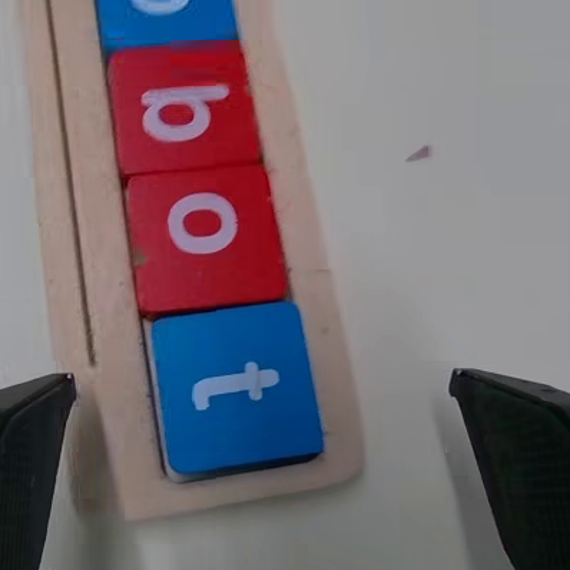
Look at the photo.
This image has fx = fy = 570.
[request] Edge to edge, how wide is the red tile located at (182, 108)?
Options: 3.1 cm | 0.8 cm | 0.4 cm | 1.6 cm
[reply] 3.1 cm
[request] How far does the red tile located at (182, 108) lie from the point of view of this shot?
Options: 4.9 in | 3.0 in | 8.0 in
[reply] 4.9 in
